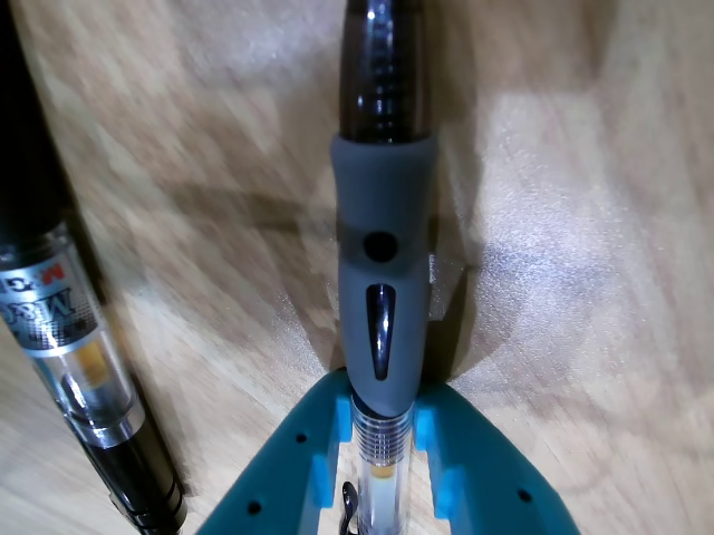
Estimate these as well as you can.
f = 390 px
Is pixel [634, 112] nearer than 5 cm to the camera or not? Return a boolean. false
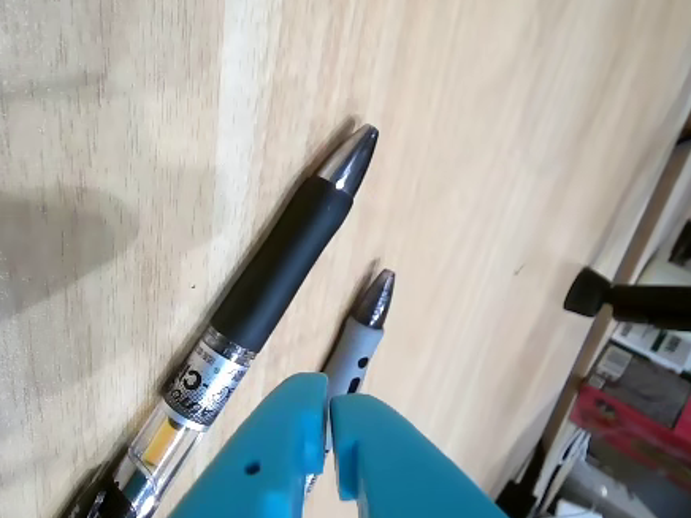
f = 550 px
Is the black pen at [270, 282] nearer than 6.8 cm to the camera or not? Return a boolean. false
